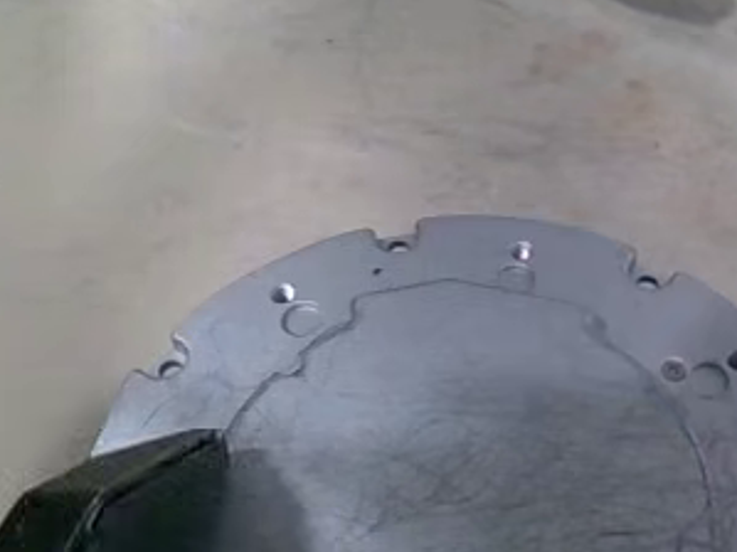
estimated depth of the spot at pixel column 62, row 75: 8.0 in
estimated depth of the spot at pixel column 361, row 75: 7.6 in
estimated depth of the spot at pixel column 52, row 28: 8.3 in
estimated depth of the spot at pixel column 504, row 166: 6.9 in
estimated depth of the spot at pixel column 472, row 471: 4.0 in
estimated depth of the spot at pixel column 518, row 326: 4.4 in
